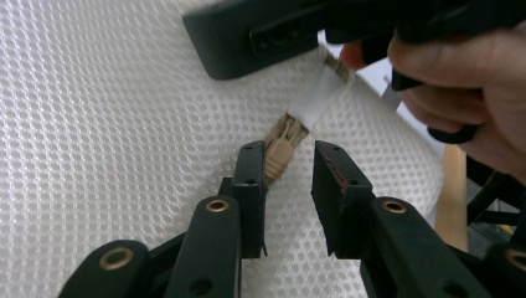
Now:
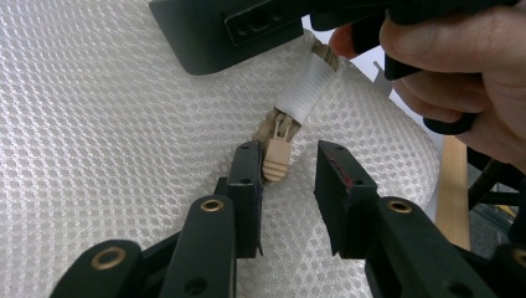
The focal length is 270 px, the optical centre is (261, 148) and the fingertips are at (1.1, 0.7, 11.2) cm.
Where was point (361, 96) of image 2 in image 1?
[368, 108]
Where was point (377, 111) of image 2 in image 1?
[383, 122]
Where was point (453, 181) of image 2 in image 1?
[452, 196]
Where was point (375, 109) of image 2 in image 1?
[381, 121]
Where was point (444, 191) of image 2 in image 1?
[443, 206]
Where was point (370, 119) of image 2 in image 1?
[375, 130]
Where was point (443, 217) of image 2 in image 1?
[442, 229]
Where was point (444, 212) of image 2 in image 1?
[443, 225]
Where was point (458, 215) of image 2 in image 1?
[457, 228]
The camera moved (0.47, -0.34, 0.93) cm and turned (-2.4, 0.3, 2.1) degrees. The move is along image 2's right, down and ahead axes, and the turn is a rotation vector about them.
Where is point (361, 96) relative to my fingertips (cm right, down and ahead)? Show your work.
In image 1: (368, 108)
Lens distortion: small
Corrected for the turn = (368, 108) rotated by (2.4, -0.3, -2.1) degrees = (365, 93)
Parallax in x = 365 - 361 = 4 px, too small to triangulate
Estimated depth ~ 11.8 cm
Right of the camera = (x - centre x) * depth / focal length = (361 - 261) * 11.8 / 270 = 4.4 cm
Down from the camera = (y - centre y) * depth / focal length = (96 - 148) * 11.8 / 270 = -2.3 cm
From the fingertips = (right, down, depth) - fingertips = (4.4, -2.3, 11.8) - (1.1, 0.7, 11.2) = (3.3, -3.0, 0.6) cm
Is that point where the fingertips would close? no
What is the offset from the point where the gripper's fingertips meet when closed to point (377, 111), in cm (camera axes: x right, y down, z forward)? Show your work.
In image 1: (383, 122)
Lens distortion: small
Corrected for the turn = (383, 122) rotated by (2.4, -0.3, -2.1) degrees = (381, 106)
Parallax in y = 106 - 111 = -5 px, too small to triangulate
Estimated depth ~ 11.9 cm
Right of the camera = (x - centre x) * depth / focal length = (377 - 261) * 11.9 / 270 = 5.1 cm
Down from the camera = (y - centre y) * depth / focal length = (111 - 148) * 11.9 / 270 = -1.6 cm
From the fingertips = (right, down, depth) - fingertips = (5.1, -1.6, 11.9) - (1.1, 0.7, 11.2) = (4.0, -2.3, 0.7) cm
Is that point where the fingertips would close? no
